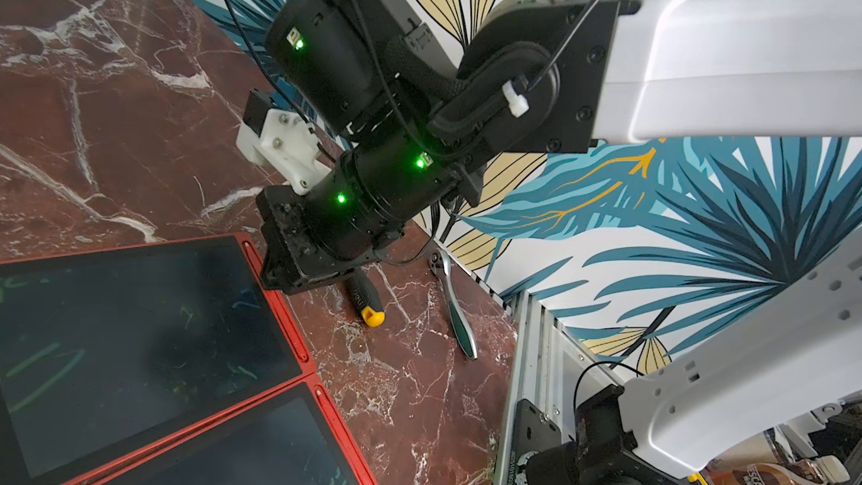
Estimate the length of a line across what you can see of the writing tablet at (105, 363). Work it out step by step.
Actual span ≈ 14.2 cm
Opposite edges: (64, 256), (141, 454)
Span in the image = √((141 − 64)² + (454 − 256)²) = 212 px
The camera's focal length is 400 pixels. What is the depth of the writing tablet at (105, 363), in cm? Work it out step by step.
Distance from the camera = focal length × actual span ÷ span in the image = 400 × 14.2 ÷ 212 = 26.8 cm
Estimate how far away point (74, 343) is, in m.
0.258
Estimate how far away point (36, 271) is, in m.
0.266
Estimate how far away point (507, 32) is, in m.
0.181
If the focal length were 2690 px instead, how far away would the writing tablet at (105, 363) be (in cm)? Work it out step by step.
Distance from the camera = focal length × actual span ÷ span in the image = 2690 × 14.2 ÷ 212 = 180.2 cm
